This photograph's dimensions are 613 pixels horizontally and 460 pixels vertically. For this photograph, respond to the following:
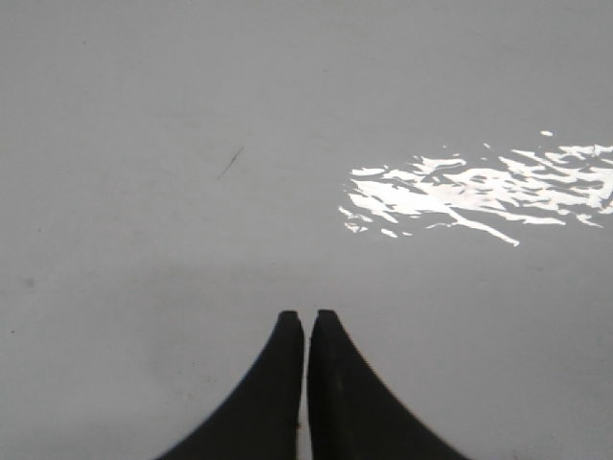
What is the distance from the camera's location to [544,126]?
0.196m

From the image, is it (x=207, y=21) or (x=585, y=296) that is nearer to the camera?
(x=585, y=296)

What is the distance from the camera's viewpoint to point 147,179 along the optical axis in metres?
0.204

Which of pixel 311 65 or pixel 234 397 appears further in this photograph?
pixel 311 65

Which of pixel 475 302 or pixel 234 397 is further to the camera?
pixel 475 302

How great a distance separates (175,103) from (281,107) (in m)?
0.049

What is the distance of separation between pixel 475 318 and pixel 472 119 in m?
0.083

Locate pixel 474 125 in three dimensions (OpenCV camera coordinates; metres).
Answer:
(0.070, -0.036, 0.199)

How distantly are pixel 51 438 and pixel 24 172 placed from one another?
111mm

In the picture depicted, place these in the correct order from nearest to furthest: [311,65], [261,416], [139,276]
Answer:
[261,416] → [139,276] → [311,65]

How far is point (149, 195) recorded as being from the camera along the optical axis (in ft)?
0.663

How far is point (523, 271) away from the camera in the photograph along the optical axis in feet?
0.585

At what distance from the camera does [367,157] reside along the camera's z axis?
0.200 m

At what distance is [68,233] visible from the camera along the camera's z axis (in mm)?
199

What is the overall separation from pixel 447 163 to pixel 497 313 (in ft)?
0.205

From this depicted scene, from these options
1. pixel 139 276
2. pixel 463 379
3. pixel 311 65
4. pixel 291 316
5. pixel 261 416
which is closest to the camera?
pixel 261 416

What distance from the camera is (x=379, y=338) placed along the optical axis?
175 mm

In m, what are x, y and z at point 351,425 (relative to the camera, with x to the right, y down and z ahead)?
(0.006, 0.031, 0.069)

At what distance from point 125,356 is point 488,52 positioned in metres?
0.196

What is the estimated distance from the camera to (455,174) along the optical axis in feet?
0.637

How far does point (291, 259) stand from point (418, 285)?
5.0 cm

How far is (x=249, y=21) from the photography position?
0.744 ft

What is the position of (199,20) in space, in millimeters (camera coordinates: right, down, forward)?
(-52, -92, 229)
